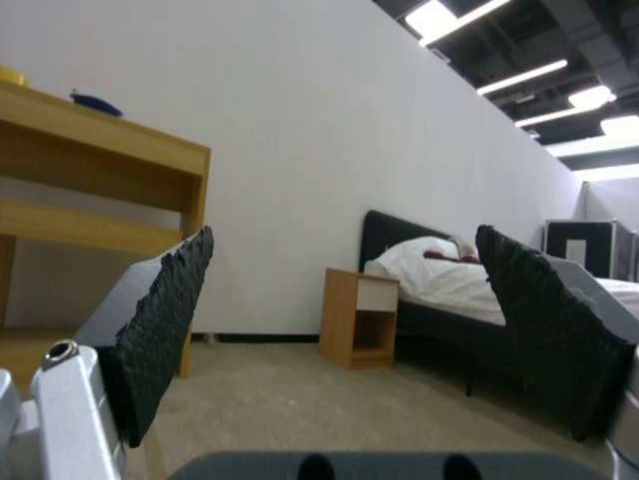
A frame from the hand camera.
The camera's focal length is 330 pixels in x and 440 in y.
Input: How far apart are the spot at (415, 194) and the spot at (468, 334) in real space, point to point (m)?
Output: Roughly 1.25 meters in a straight line.
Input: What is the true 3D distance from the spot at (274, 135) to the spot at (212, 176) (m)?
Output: About 0.44 meters.
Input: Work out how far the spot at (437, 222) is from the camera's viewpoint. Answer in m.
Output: The camera is 2.96 meters from the spot at (437, 222).
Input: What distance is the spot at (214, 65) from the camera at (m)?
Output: I'd say 1.82 meters.
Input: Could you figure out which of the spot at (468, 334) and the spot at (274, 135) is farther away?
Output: It would be the spot at (274, 135).
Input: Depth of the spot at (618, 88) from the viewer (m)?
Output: Roughly 5.07 meters from the viewpoint.
